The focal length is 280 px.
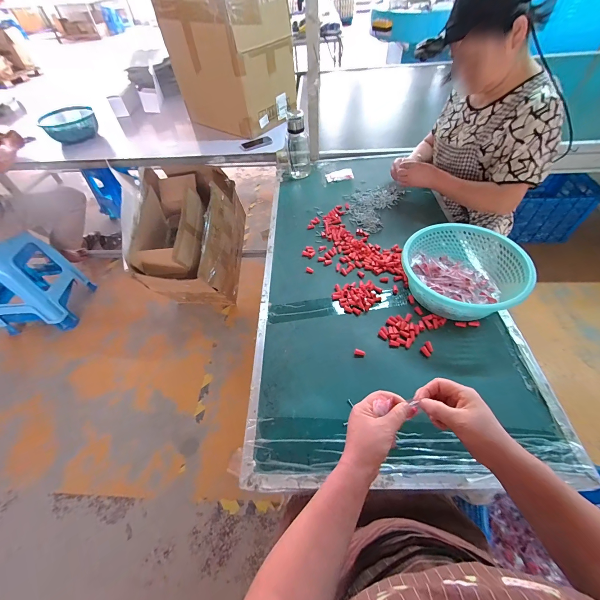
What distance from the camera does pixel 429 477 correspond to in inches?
18.81

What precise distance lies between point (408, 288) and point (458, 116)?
64.2cm

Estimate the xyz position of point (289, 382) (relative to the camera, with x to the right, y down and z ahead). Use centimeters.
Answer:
(-2.3, 18.0, 59.9)

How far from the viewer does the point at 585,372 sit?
4.393 feet

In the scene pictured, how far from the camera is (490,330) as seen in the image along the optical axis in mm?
643

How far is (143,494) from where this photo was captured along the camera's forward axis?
3.660 feet

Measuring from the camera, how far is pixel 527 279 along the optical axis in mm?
624

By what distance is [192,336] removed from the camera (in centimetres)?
156.8

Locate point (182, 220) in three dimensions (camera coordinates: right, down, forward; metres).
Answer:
(-0.545, -0.371, 1.289)

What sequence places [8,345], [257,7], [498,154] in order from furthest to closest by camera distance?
[8,345]
[257,7]
[498,154]

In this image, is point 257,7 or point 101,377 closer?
point 257,7

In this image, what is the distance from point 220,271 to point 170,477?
0.937 m

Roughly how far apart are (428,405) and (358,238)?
0.606 m

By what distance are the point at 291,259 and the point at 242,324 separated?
34.98 inches

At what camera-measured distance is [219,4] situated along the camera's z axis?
1047 millimetres

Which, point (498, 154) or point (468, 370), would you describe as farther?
point (498, 154)

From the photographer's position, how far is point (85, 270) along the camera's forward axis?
77.75 inches

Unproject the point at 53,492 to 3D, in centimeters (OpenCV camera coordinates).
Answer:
(-101.5, 79.3, 113.9)

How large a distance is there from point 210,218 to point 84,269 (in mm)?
1293

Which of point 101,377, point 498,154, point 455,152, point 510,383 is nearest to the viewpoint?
point 510,383

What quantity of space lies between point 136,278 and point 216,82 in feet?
3.299

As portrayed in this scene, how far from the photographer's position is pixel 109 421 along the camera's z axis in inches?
52.39
